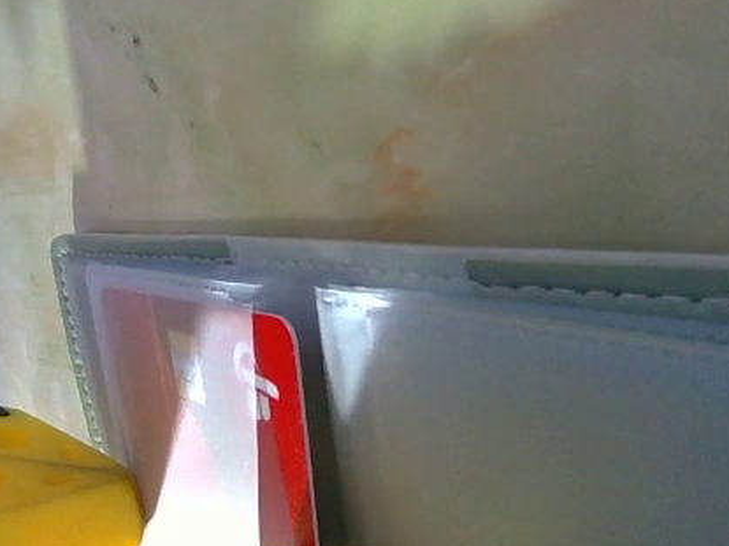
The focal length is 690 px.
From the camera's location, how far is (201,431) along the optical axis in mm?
106

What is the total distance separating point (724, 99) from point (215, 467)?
3.28 inches

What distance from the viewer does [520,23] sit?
0.212 ft

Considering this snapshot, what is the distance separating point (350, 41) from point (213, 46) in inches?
1.00

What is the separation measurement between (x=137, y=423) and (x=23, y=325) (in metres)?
0.072

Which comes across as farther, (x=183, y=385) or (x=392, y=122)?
(x=183, y=385)

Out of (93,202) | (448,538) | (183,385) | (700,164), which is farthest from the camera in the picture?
(93,202)

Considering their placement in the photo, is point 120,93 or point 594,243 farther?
point 120,93

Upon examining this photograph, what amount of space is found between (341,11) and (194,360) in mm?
56

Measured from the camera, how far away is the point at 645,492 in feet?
0.203

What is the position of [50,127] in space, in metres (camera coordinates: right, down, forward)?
(-0.064, -0.030, 0.134)

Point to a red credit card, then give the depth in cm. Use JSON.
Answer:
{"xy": [278, 420], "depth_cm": 8.9}

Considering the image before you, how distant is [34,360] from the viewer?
176mm

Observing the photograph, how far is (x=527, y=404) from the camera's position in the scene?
0.222 feet

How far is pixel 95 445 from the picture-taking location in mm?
143

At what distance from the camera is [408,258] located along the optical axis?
0.079m

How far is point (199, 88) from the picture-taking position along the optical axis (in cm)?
9.8

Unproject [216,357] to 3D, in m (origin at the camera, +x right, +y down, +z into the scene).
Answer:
(-0.022, 0.012, 0.099)
